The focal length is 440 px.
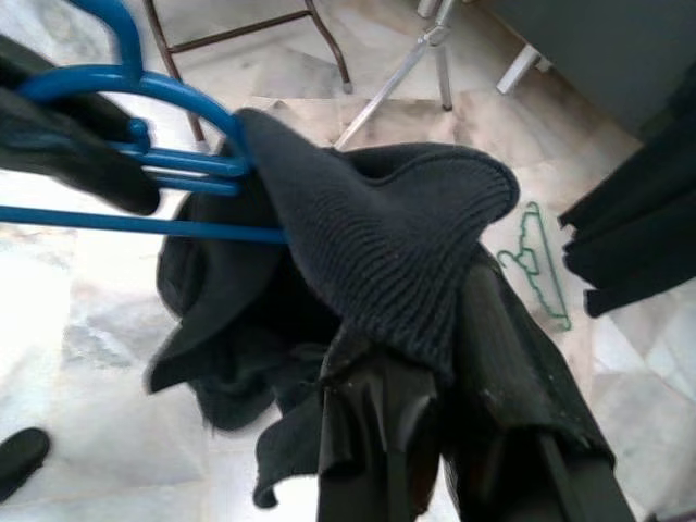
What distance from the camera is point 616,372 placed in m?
1.033

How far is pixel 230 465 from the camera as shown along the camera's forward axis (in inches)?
30.34

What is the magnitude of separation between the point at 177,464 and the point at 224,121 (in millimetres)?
774

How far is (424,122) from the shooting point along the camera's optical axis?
1227mm

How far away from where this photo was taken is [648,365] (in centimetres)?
106.6

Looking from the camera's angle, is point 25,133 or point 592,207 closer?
point 25,133

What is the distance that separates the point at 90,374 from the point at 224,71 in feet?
2.541

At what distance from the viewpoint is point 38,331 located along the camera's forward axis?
791 mm

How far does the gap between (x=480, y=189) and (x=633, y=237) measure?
0.854m

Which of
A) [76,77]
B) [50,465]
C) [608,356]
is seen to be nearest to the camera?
[76,77]

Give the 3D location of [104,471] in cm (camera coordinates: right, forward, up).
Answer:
(-40.6, 72.5, -35.5)

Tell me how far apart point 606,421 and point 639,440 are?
0.280 ft

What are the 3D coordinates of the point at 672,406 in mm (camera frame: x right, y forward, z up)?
(756, 1033, -350)

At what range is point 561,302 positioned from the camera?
107.8 centimetres

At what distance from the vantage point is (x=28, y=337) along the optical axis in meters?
0.782

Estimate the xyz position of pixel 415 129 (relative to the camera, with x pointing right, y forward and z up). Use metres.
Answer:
(0.181, 1.206, 0.347)

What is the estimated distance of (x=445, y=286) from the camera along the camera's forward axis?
62 millimetres

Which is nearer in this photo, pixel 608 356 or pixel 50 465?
pixel 50 465

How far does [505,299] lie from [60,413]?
0.893 metres

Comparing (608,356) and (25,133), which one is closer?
(25,133)

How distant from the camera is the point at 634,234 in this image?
77.9cm

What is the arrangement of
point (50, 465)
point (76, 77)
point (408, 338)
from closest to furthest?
1. point (408, 338)
2. point (76, 77)
3. point (50, 465)

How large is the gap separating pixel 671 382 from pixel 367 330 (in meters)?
1.301
